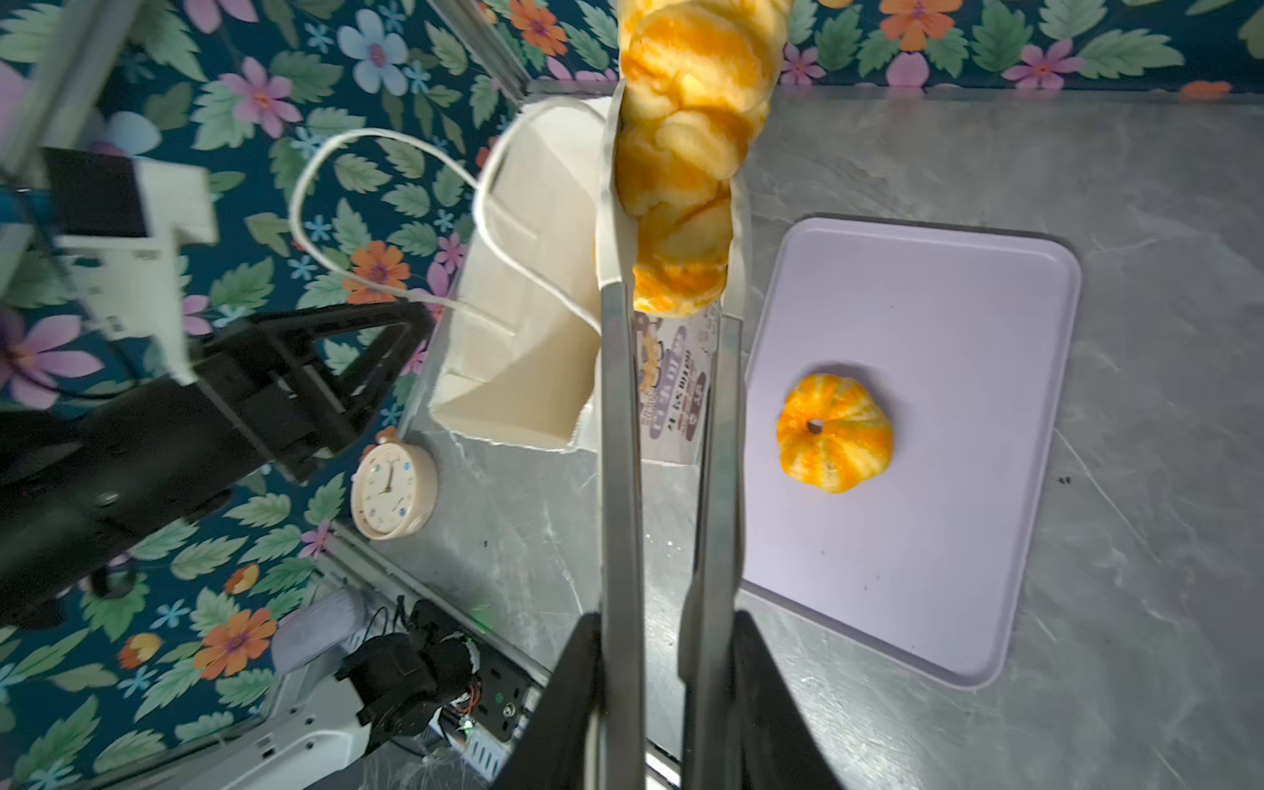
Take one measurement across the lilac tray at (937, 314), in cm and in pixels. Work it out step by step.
Actual span ≈ 38.6 cm
Edge pixels: (854, 638), (933, 228)
Span in pixels = √((933 − 854)² + (638 − 228)²) = 418 px
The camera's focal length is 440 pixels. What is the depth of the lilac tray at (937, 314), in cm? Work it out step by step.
Distance = focal length × actual span / span in pixels = 440 × 38.6 / 418 = 40.6 cm
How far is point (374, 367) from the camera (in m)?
0.284
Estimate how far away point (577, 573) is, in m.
0.528
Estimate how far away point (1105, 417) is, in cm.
38.0
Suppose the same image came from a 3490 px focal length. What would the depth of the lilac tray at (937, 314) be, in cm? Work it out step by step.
Distance = focal length × actual span / span in pixels = 3490 × 38.6 / 418 = 322.3 cm
